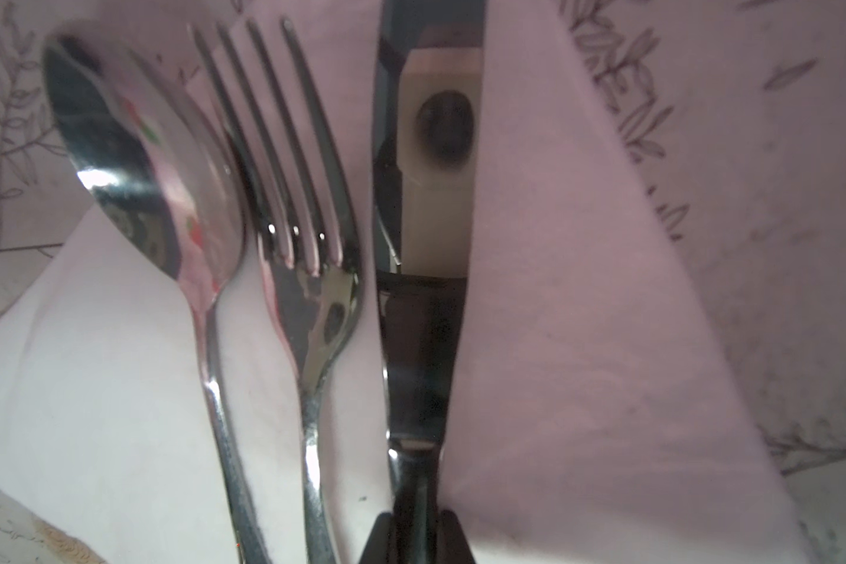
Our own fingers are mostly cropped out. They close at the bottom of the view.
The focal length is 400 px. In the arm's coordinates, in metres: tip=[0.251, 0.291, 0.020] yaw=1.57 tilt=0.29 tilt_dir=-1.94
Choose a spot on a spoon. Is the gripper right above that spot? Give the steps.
Spoon: at (142, 143)
Where the gripper would land: (415, 532)
Offset right in the picture: about -0.041 m
Offset up in the picture: about 0.081 m
Picture right, in the arm's axes = (cos(yaw), sin(yaw)) = (cos(1.57), sin(1.57)) = (0.001, 1.000)
Picture up, in the arm's axes = (-sin(yaw), cos(yaw)) = (-1.000, 0.001)
Move = offset right * picture right + offset up * picture up = -0.041 * (0.001, 1.000) + 0.081 * (-1.000, 0.001) = (-0.081, -0.041) m
Target = tip + move = (0.251, 0.291) + (-0.081, -0.041) = (0.170, 0.250) m
Distance to move = sqrt((-0.081)^2 + (-0.041)^2) = 0.091 m
Lined up (within 0.02 m)? 0.091 >= 0.02, so no
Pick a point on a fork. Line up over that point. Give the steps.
Fork: at (307, 251)
Where the gripper would land: (415, 532)
Offset right in the picture: about -0.024 m
Offset up in the picture: about 0.062 m
Picture right, in the arm's axes = (cos(yaw), sin(yaw)) = (cos(1.57), sin(1.57)) = (0.001, 1.000)
Picture up, in the arm's axes = (-sin(yaw), cos(yaw)) = (-1.000, 0.001)
Move = offset right * picture right + offset up * picture up = -0.024 * (0.001, 1.000) + 0.062 * (-1.000, 0.001) = (-0.062, -0.024) m
Target = tip + move = (0.251, 0.291) + (-0.062, -0.024) = (0.189, 0.267) m
Distance to move = sqrt((-0.062)^2 + (-0.024)^2) = 0.066 m
Lined up already (within 0.02 m)? 0.066 >= 0.02, so no
